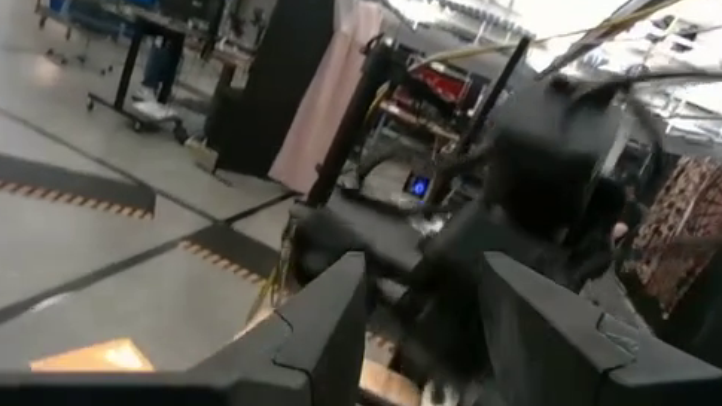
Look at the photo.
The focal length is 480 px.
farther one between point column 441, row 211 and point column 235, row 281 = point column 235, row 281
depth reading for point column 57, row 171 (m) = 2.92
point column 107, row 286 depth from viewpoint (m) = 2.15
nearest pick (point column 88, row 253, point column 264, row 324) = point column 264, row 324
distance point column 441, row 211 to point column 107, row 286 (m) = 1.74
